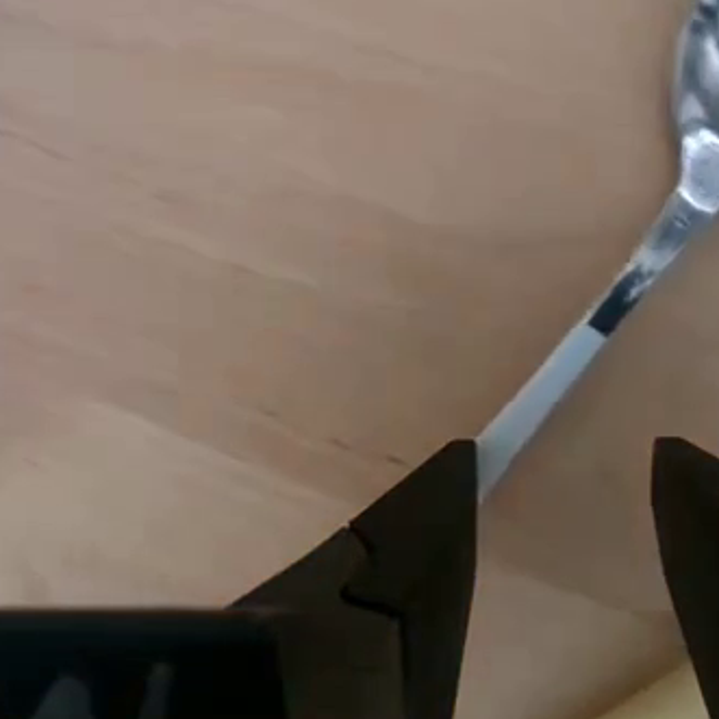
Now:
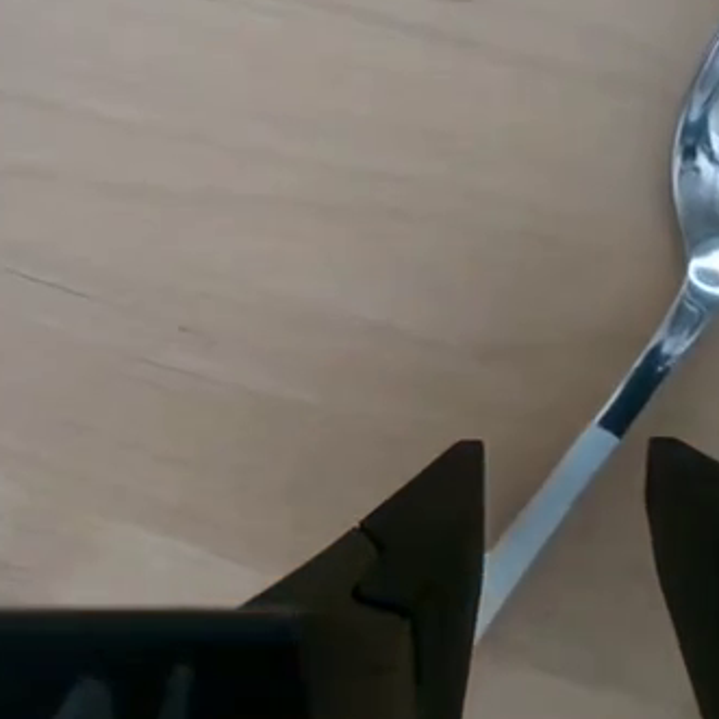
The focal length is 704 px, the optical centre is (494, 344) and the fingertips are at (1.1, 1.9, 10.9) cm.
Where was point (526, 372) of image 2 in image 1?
[518, 268]
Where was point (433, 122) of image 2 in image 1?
out of view
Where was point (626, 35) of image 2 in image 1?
out of view
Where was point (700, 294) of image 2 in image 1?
[688, 204]
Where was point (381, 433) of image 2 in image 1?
[370, 321]
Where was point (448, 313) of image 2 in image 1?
[443, 201]
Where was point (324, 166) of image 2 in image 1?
[321, 34]
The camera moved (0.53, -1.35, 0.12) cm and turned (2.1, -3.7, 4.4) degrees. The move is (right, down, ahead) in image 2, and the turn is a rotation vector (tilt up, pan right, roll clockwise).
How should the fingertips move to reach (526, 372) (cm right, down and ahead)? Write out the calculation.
In image 1: (518, 268)
Lens distortion: small
With the camera's turn undone = (518, 268) rotated by (-2.1, 3.7, -4.4) degrees = (559, 290)
Disparity in y = 290 - 372 = -82 px
Pixels from centre = 290 - 344 = -54 px
Depth = (focal length × move down - pixels from centre × move ahead) / disparity = (704 × (-1.35) - (-54) × 0.12) / (-82) = (-950.4 - (-6.48)) / (-82) = -943.92 / (-82) = 11.5 cm
Right of the camera = (x - centre x) × depth / focal length = (526 - 494) × 11.5 / 704 = 0.5 cm
Down from the camera = (y - centre y) × depth / focal length = (372 - 344) × 11.5 / 704 = 0.5 cm
From the fingertips = (right, down, depth) - fingertips = (0.5, 0.5, 11.5) - (1.1, 1.9, 10.9) = (-0.6, -1.4, 0.6) cm
If I closed now, would that point be between the fingertips? maybe
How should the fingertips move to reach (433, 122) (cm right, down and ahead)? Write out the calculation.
In image 1: out of view, so can't triangulate
Depth ≈ 11.6 cm
Right of the camera = (x - centre x) × depth / focal length = (433 - 494) × 11.6 / 704 = -1.0 cm
Down from the camera = (y - centre y) × depth / focal length = (122 - 344) × 11.6 / 704 = -3.7 cm
From the fingertips = (right, down, depth) - fingertips = (-1.0, -3.7, 11.6) - (1.1, 1.9, 10.9) = (-2.1, -5.6, 0.7) cm
If I closed now, would that point be between the fingertips? no
